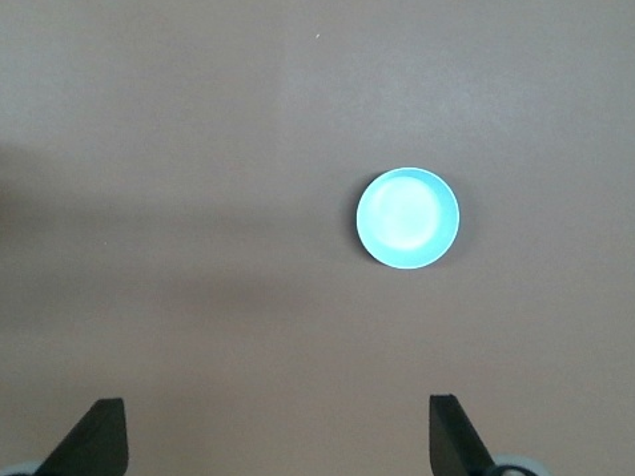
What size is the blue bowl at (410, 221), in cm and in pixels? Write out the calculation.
Real size: about 12.3 cm
Edge pixels: (356, 218), (459, 218)
Size in the image = 459 - 356 = 103 px
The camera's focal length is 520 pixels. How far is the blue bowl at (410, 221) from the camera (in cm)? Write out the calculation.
Distance from the camera = focal length * real size / size in the image = 520 * 12.3 / 103 = 62.1 cm
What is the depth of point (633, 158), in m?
0.619
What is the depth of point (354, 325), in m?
0.659
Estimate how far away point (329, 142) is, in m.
0.631
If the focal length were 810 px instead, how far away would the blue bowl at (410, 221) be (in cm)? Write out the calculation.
Distance from the camera = focal length * real size / size in the image = 810 * 12.3 / 103 = 96.7 cm
